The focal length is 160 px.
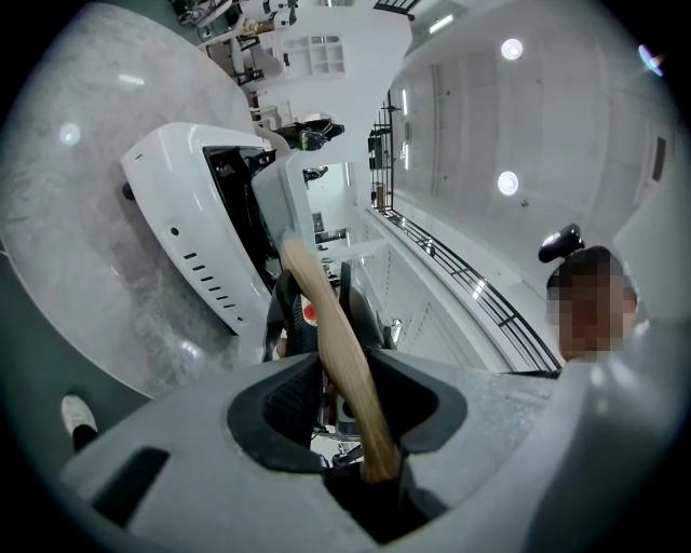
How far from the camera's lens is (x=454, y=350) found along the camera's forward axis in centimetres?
243.0

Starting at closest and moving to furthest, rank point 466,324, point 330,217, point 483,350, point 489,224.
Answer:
point 483,350 < point 466,324 < point 489,224 < point 330,217

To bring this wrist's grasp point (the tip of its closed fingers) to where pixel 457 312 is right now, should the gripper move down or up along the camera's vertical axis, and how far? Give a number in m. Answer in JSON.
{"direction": "down", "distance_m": 0.505}

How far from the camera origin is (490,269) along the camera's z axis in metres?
3.927

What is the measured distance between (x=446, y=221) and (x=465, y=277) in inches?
142.82

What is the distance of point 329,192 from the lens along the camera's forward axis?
6.342 meters

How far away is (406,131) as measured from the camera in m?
6.249

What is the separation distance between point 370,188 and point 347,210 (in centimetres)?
185.0

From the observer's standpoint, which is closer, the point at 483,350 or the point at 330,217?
the point at 483,350

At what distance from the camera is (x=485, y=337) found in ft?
5.622

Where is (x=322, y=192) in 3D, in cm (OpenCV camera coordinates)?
(-98.5, -342.8, 629.5)

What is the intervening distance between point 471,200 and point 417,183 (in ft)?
10.815

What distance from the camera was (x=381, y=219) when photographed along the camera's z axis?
16.139 feet

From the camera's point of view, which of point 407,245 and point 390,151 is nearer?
point 407,245

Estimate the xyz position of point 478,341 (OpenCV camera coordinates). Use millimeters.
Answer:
(1745, 878, 1706)

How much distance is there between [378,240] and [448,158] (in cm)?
504.2

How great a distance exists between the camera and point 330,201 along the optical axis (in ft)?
21.672

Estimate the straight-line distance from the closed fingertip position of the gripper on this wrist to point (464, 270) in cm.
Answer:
372.9

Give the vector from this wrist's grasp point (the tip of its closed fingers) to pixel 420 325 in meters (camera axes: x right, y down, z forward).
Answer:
(1.682, 1.093, 3.313)

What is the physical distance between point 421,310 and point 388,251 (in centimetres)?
176.4

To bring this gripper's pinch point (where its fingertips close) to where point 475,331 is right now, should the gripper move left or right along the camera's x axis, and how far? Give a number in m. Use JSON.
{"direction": "right", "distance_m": 1.768}

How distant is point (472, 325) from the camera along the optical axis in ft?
6.227

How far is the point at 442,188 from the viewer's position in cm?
579.4

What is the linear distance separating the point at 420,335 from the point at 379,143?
20.174ft

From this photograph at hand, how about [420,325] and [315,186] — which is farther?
[315,186]

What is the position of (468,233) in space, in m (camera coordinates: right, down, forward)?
(4.187, -1.426, 4.747)

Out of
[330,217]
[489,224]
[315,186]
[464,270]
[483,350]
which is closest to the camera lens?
[483,350]
